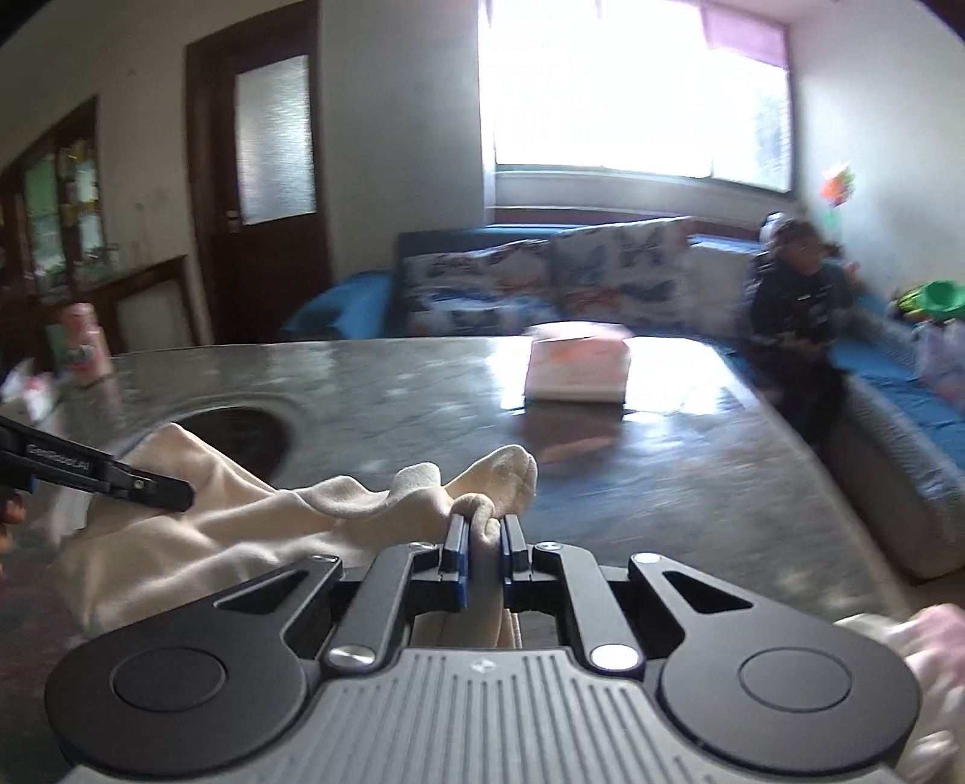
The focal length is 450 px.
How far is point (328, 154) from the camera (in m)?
1.789
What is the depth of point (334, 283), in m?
2.067
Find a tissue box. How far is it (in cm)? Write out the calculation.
Pixel: (578, 360)
Endpoints: (529, 359), (629, 364)
Size in the image = √((629 - 529)² + (364 - 359)²) = 100 px
Actual size ≈ 10.1 cm
Distance = focal length · actual size / size in the image = 450 · 10.1 / 100 = 45.5 cm
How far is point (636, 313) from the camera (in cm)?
173.0
